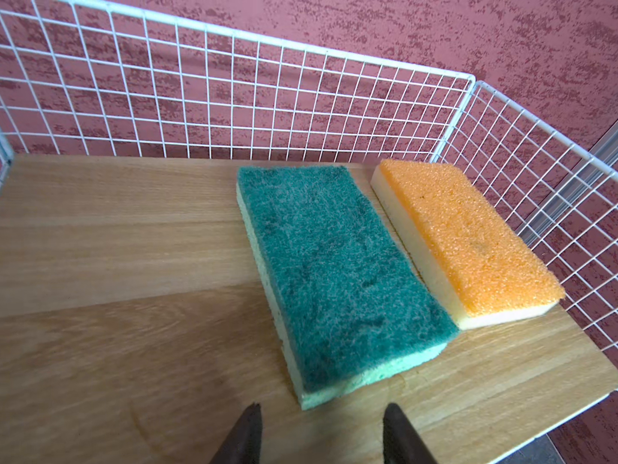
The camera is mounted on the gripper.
<question>If the dark green sponge near column 361, row 322 stays put, which way does the orange-topped sponge near column 486, row 277 go to reach it, right or left?</question>
<answer>left</answer>
<question>Which vertical direction in image space decreases the gripper's distance from the orange-topped sponge near column 486, row 277?</question>
<answer>up</answer>
<question>Would the gripper's fingertips stop short of the orange-topped sponge near column 486, row 277 on a forward move of 10 centimeters? (Y/N)</question>
<answer>N</answer>
